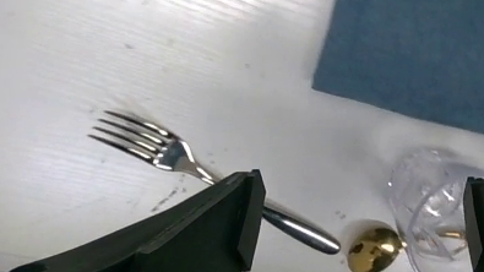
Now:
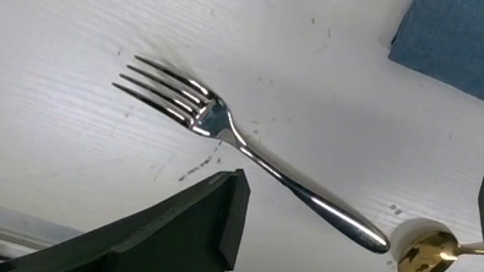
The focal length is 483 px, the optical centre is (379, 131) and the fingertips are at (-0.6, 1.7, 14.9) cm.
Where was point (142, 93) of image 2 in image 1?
[114, 141]
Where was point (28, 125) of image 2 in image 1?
[20, 179]
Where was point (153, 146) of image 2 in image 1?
[127, 184]
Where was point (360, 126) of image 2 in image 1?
[300, 147]
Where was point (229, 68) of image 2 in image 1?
[184, 112]
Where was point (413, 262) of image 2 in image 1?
[360, 257]
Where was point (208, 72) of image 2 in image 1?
[167, 118]
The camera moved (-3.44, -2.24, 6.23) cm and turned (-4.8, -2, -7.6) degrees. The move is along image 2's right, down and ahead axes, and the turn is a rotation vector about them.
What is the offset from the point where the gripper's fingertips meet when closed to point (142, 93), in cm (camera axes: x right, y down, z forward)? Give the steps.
Same point in image 1: (114, 141)
Lens distortion: small
With the camera's turn undone = (114, 141) rotated by (4.8, 2, 7.6) degrees = (138, 67)
Parallax in y = 67 - 93 = -26 px
Pixels from centre = 67 - 131 = -64 px
Depth = (focal length · move down - pixels from centre · move ahead) / parallax = (483 · (-2.24) - (-64) · 6.23) / (-26) = (-1081.92 - (-398.72)) / (-26) = -683.2 / (-26) = 26.3 cm
Right of the camera = (x - centre x) · depth / focal length = (142 - 379) · 26.3 / 483 = -12.9 cm
Down from the camera = (y - centre y) · depth / focal length = (93 - 131) · 26.3 / 483 = -2.1 cm
Offset = (right, down, depth) - fingertips = (-12.9, -2.1, 26.3) - (-0.6, 1.7, 14.9) = (-12.3, -3.8, 11.4) cm
Is that point where the fingertips would close? no
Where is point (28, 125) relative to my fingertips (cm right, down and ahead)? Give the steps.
Same point in image 1: (20, 179)
Lens distortion: small
With the camera's turn undone = (20, 179) rotated by (4.8, 2, 7.6) degrees = (45, 92)
Parallax in y = 92 - 125 = -33 px
Pixels from centre = 92 - 131 = -39 px
Depth = (focal length · move down - pixels from centre · move ahead) / parallax = (483 · (-2.24) - (-39) · 6.23) / (-33) = (-1081.92 - (-242.97)) / (-33) = -838.95 / (-33) = 25.4 cm
Right of the camera ≈ -18.7 cm
Down from the camera ≈ -0.3 cm
Offset = (right, down, depth) - fingertips = (-18.7, -0.3, 25.4) - (-0.6, 1.7, 14.9) = (-18.1, -2.0, 10.5) cm
Is that point where the fingertips would close? no
